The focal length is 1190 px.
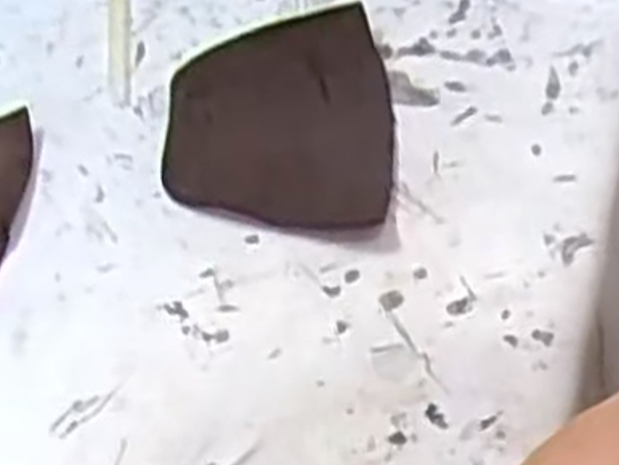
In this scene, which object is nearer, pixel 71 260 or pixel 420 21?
pixel 71 260

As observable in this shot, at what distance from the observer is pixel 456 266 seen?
340mm

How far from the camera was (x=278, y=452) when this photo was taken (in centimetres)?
29.8

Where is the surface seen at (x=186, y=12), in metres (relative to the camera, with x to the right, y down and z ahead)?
(-0.045, -0.082, 0.446)

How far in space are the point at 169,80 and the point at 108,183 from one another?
0.055m

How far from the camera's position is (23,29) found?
0.450m

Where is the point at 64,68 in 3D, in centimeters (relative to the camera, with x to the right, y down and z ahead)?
(-8.7, -5.9, 43.0)

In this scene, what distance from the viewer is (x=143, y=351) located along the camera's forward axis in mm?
327

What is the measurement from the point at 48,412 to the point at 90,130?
11.8 cm

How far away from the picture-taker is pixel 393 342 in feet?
1.054

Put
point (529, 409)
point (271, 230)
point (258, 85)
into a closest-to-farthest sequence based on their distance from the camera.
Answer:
point (529, 409) → point (271, 230) → point (258, 85)

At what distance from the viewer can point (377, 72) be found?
0.412 m

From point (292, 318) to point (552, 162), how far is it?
98 mm

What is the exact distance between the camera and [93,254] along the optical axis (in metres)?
0.357

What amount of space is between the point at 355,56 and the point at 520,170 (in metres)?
0.082

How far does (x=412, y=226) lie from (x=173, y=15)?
14.4 cm

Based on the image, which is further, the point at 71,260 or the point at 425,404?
the point at 71,260

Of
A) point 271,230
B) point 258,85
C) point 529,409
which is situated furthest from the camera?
point 258,85

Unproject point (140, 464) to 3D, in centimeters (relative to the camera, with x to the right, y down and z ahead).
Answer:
(-4.3, 5.9, 30.1)

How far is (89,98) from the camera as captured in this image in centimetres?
41.6

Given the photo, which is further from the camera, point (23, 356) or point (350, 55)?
point (350, 55)

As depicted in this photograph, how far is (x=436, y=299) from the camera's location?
0.332 metres

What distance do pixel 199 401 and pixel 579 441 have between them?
0.500ft
